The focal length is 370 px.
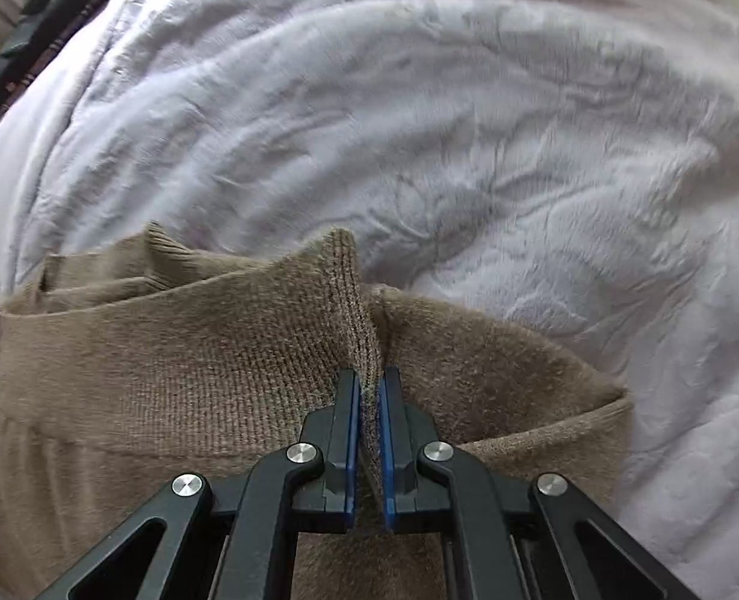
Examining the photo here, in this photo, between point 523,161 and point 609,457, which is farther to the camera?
point 523,161

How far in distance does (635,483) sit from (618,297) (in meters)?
0.076

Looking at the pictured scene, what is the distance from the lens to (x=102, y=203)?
173 millimetres

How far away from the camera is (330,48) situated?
0.476 ft

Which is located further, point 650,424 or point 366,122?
point 366,122

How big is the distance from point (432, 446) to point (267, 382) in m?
0.067

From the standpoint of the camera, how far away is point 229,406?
0.411 feet

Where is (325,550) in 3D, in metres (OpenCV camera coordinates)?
(-0.015, 0.089, 0.109)

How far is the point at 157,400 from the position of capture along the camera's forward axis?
0.129 metres

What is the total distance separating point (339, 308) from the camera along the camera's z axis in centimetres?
11.9

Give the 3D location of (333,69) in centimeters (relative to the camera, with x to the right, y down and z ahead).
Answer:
(-1.6, -10.4, 14.4)

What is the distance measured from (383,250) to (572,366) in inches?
3.13

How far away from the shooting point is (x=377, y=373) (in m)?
0.113

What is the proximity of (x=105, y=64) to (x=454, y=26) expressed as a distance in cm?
35.1

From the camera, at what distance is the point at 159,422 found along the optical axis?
0.126m

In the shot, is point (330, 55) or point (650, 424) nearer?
point (650, 424)

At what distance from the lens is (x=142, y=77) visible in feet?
0.705

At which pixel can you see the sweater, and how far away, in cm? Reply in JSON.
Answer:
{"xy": [163, 358], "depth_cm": 13.3}
